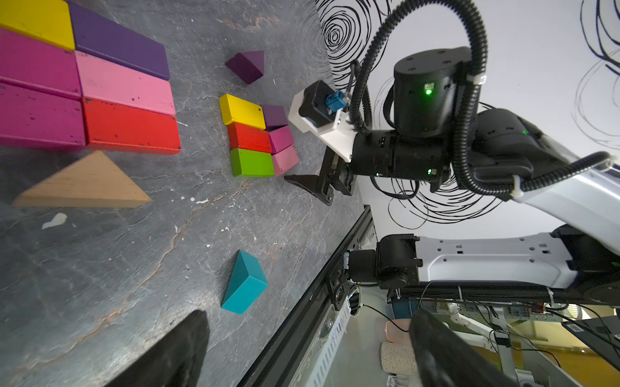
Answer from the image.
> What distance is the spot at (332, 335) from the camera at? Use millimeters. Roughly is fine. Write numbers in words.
three hundred eighty millimetres
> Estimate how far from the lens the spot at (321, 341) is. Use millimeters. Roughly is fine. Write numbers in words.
three hundred forty-seven millimetres
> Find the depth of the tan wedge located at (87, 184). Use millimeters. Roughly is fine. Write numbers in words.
one hundred twenty-four millimetres
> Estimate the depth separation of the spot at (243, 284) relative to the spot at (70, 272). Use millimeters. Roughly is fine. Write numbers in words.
eighty-two millimetres
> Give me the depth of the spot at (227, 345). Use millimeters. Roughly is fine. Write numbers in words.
two hundred thirteen millimetres
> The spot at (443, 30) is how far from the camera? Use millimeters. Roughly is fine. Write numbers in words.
five hundred sixty-two millimetres
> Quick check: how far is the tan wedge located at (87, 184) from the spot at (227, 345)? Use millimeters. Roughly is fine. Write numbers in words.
one hundred seventy-six millimetres
